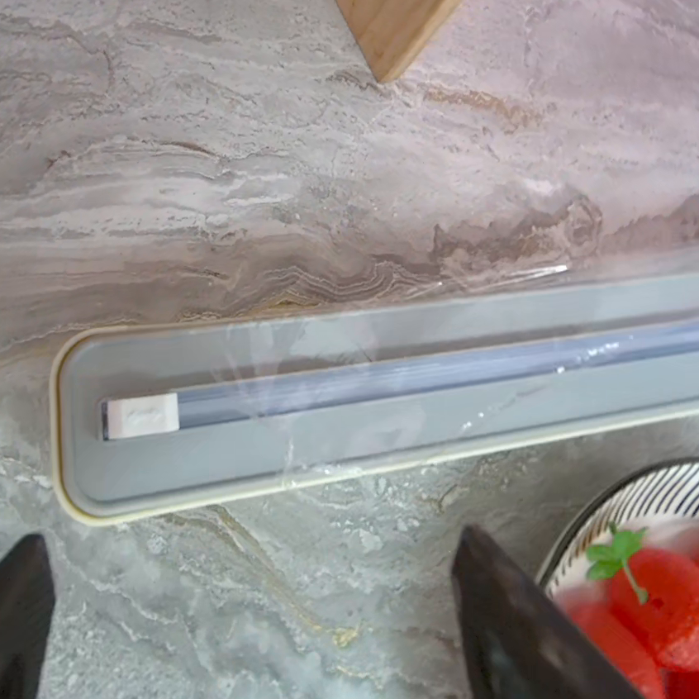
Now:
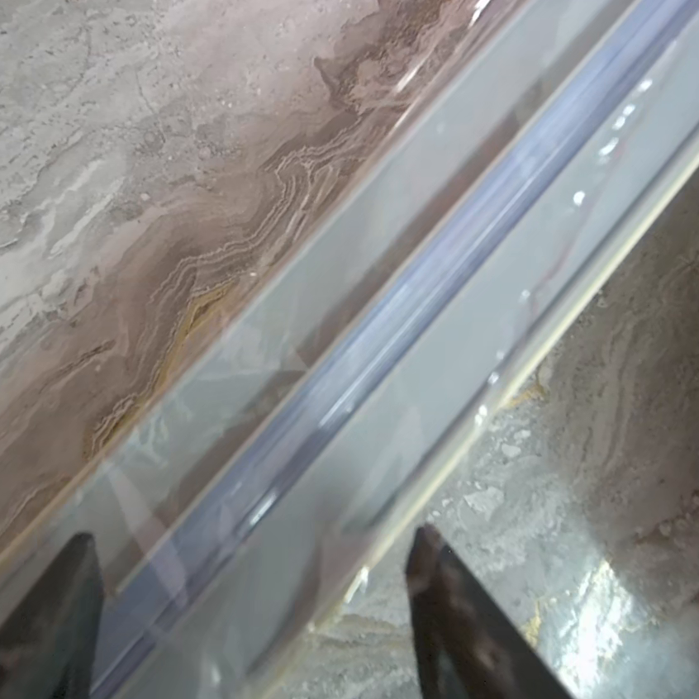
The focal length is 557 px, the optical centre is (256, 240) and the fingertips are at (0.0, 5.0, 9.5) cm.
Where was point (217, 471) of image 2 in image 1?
[307, 370]
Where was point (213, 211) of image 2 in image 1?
[328, 256]
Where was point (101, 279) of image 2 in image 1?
[244, 238]
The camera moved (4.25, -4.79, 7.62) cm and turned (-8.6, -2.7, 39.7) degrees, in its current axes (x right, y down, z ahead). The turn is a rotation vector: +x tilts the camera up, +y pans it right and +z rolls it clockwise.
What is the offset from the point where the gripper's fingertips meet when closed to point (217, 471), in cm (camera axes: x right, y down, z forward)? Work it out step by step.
Match in image 1: (307, 370)
Lens distortion: small
With the camera's turn undone = (307, 370) rotated by (8.6, 2.7, -39.7) degrees = (374, 221)
Shift in y = 221 - 471 = -250 px
Pixels from centre = 221 - 240 = -19 px
Depth = (focal length × move down - pixels from centre × move ahead) / shift = (557 × (-4.79) - (-19) × 7.62) / (-250) = (-2668.03 - (-144.78)) / (-250) = -2523.25 / (-250) = 10.1 cm
Right of the camera ≈ -0.7 cm
Down from the camera ≈ 3.9 cm
Offset = (right, down, depth) - fingertips = (-0.7, 3.9, 10.1) - (0.0, 5.0, 9.5) = (-0.7, -1.1, 0.6) cm
Is that point where the fingertips would close? maybe
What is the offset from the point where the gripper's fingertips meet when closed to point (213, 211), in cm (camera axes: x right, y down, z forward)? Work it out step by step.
Match in image 1: (328, 256)
Lens distortion: small
With the camera's turn undone = (328, 256) rotated by (8.6, 2.7, -39.7) degrees = (319, 119)
Shift in x = 319 - 213 = 106 px
Pixels from centre = 319 - 256 = 63 px
Depth = (focal length × move right - pixels from centre × move ahead) / shift = (557 × 4.25 - 63 × 7.62) / 106 = (2367.25 - 480.06) / 106 = 1887.19 / 106 = 17.8 cm
Right of the camera = (x - centre x) × depth / focal length = (213 - 256) × 17.8 / 557 = -1.4 cm
Down from the camera = (y - centre y) × depth / focal length = (211 - 240) × 17.8 / 557 = -0.9 cm
Offset = (right, down, depth) - fingertips = (-1.4, -0.9, 17.8) - (0.0, 5.0, 9.5) = (-1.4, -5.9, 8.3) cm
Is that point where the fingertips would close? no
